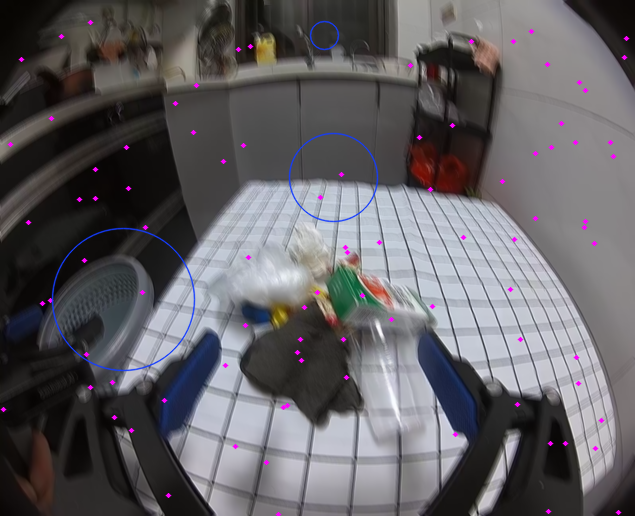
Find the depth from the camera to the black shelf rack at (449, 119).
Estimated at 625 mm.
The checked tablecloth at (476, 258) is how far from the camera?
The depth is 358 mm.
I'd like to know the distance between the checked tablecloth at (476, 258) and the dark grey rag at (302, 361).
That's roughly 340 mm.
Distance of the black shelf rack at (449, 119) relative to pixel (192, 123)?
They're about 914 mm apart.
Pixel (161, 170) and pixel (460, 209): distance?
Just about 846 mm.
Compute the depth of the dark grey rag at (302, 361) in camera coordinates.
Approximately 204 mm.
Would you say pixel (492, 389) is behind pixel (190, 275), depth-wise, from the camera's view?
Nope
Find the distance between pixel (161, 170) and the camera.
Maybe 600 mm.
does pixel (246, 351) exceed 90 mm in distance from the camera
Yep
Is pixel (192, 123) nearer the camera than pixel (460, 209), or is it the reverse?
It's pixel (460, 209).
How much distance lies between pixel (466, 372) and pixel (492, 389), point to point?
Straight line: 14 mm.
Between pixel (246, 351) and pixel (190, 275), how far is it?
Roughly 188 mm in a straight line.
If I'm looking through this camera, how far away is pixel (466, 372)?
Depth: 73 mm.
